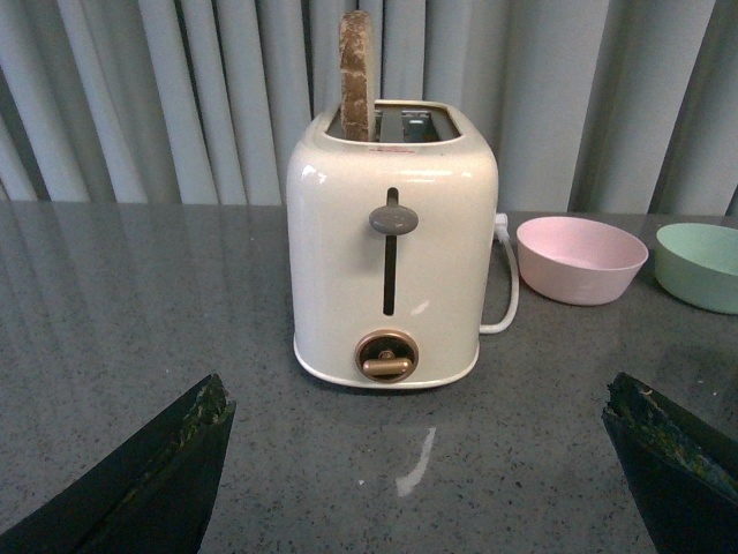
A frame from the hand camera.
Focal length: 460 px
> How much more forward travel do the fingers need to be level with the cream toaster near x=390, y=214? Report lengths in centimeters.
Looks like 12.7 centimeters.
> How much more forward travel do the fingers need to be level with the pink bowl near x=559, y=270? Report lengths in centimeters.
Looks like 26.8 centimeters.
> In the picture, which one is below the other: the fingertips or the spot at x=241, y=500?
The spot at x=241, y=500 appears below the fingertips in the picture.
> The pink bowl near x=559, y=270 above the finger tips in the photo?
Yes.
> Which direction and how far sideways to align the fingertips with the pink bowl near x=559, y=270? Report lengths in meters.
I'd say 0.155 meters to the right.
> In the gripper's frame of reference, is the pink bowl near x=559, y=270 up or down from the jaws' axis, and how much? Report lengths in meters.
Move 0.117 meters down.
